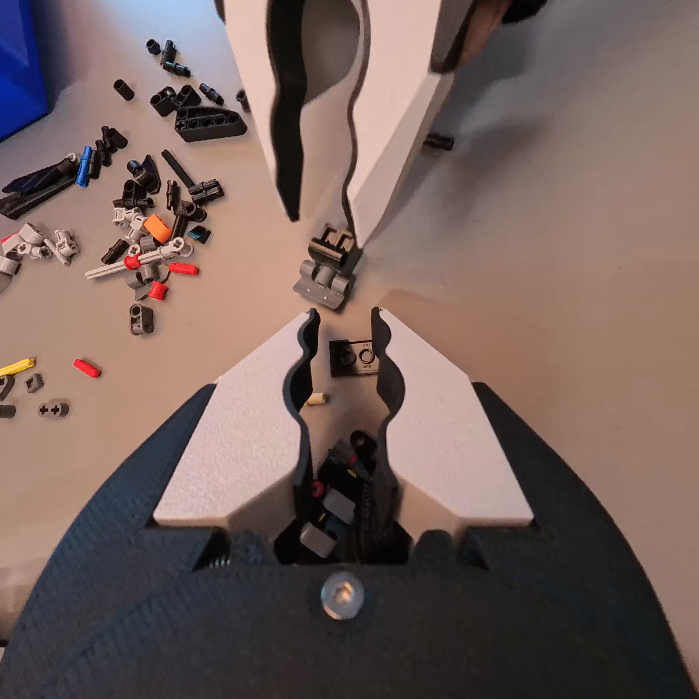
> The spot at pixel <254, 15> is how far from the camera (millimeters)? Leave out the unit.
108
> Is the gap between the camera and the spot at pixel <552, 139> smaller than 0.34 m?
Yes.
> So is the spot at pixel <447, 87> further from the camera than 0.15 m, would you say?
No.
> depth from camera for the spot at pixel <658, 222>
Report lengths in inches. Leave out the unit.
5.4
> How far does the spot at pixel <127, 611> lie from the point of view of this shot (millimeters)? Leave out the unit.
47
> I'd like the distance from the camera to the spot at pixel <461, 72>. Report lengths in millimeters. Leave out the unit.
168
